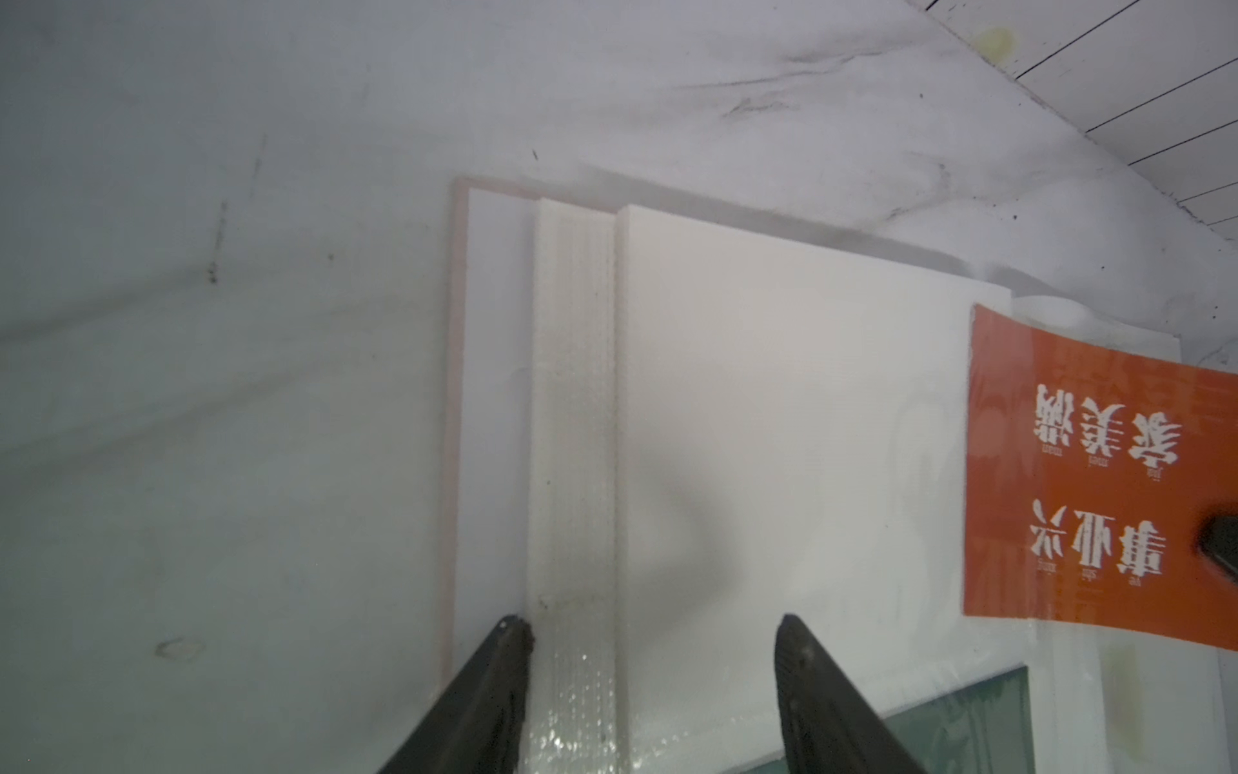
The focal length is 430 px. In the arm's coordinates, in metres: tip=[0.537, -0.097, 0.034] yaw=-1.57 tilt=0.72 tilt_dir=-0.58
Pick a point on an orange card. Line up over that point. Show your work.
Orange card: pixel (1102, 433)
Where the gripper would land: (626, 621)
Error right in the picture ~ 0.188 m
Error up in the picture ~ 0.042 m
Picture right, in the arm's axes = (cos(yaw), sin(yaw)) = (cos(-1.57), sin(-1.57)) = (0.001, -1.000)
Picture up, in the arm's axes = (-sin(yaw), cos(yaw)) = (1.000, 0.001)
Move = error right * picture right + error up * picture up = 0.188 * (0.001, -1.000) + 0.042 * (1.000, 0.001) = (0.042, -0.188) m
Target = tip + move = (0.537, -0.097) + (0.042, -0.188) = (0.579, -0.285) m
Distance to move = sqrt(0.042**2 + (-0.188)**2) = 0.193 m
Lined up to begin with (within 0.02 m)? 0.193 >= 0.02, so no
